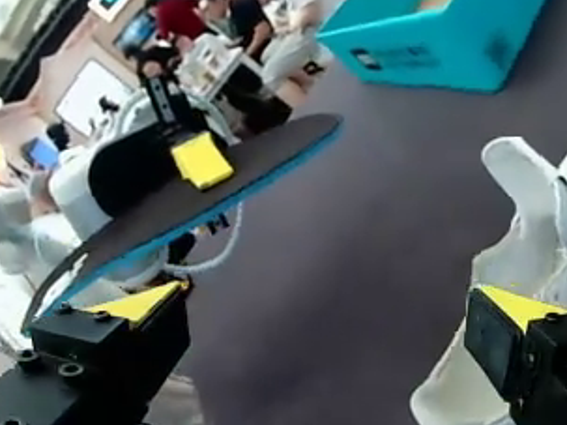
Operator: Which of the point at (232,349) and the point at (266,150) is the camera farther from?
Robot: The point at (232,349).
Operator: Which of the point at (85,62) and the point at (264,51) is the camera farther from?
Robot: The point at (85,62).
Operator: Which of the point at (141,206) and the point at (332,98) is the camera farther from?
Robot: The point at (332,98).
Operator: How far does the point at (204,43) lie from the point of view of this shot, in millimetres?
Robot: 2723 mm.
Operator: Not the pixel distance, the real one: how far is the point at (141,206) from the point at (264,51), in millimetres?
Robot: 2612 mm.
